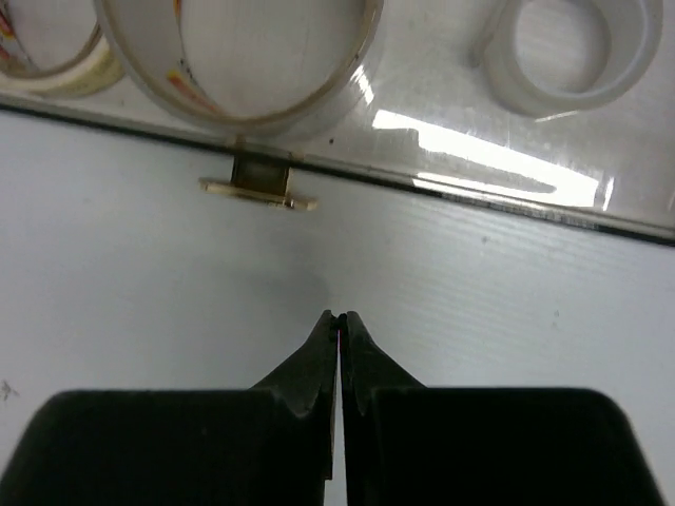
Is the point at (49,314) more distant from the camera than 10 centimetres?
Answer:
Yes
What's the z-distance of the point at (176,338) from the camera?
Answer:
Approx. 18.6 centimetres
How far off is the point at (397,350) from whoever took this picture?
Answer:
Approx. 17.9 centimetres
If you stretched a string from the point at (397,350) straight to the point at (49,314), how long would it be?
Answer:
Approx. 16.0 centimetres
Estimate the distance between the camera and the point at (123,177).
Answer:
Approx. 17.5 centimetres
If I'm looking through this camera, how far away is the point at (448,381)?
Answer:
Approx. 18.0 centimetres
